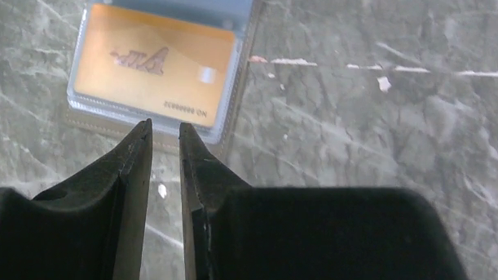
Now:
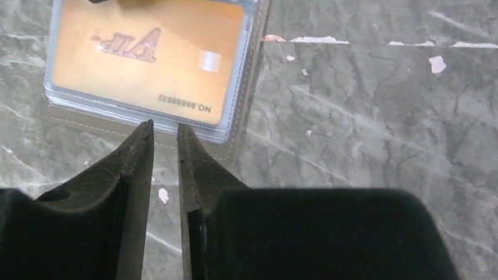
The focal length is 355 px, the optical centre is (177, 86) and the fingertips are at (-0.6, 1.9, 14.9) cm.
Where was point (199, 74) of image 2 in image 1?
[198, 85]
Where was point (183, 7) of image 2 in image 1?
[187, 31]
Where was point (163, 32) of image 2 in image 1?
[170, 50]
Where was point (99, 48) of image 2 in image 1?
[116, 62]
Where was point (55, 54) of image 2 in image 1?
[78, 65]
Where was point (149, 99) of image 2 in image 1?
[156, 105]
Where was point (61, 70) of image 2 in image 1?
[82, 79]
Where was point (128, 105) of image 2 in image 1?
[138, 110]
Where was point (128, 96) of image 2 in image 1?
[138, 102]
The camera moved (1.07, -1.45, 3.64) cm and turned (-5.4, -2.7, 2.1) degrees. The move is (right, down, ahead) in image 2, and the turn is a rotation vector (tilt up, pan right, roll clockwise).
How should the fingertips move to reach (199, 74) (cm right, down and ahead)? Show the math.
Same point in image 1: (198, 85)
Lens distortion: small
With the camera's turn undone = (198, 85) rotated by (5.4, 2.7, -2.1) degrees = (214, 50)
Shift in y = 50 − 74 = -24 px
Pixels from centre = 50 − 86 = -36 px
Depth = (focal length × move down − pixels from centre × move ahead) / shift = (355 × (-1.45) − (-36) × 3.64) / (-24) = (-514.75 − (-131.04)) / (-24) = -383.71 / (-24) = 16.0 cm
Right of the camera = (x − centre x) × depth / focal length = (199 − 177) × 16.0 / 355 = 1.0 cm
Down from the camera = (y − centre y) × depth / focal length = (74 − 86) × 16.0 / 355 = -0.5 cm
Offset = (right, down, depth) − fingertips = (1.0, -0.5, 16.0) − (-0.6, 1.9, 14.9) = (1.6, -2.4, 1.1) cm
Between the fingers? no
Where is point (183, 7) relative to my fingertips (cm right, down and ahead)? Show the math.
Same point in image 1: (187, 31)
Lens distortion: small
With the camera's turn undone = (187, 31) rotated by (5.4, 2.7, -2.1) degrees = (201, -5)
Shift in x = 201 − 183 = 18 px
Pixels from centre = 201 − 177 = 24 px
Depth = (focal length × move right − pixels from centre × move ahead) / shift = (355 × 1.07 − 24 × 3.64) / 18 = (379.85 − 87.36) / 18 = 292.49 / 18 = 16.2 cm
Right of the camera = (x − centre x) × depth / focal length = (183 − 177) × 16.2 / 355 = 0.3 cm
Down from the camera = (y − centre y) × depth / focal length = (7 − 86) × 16.2 / 355 = -3.6 cm
Offset = (right, down, depth) − fingertips = (0.3, -3.6, 16.2) − (-0.6, 1.9, 14.9) = (0.9, -5.5, 1.3) cm
Between the fingers? no
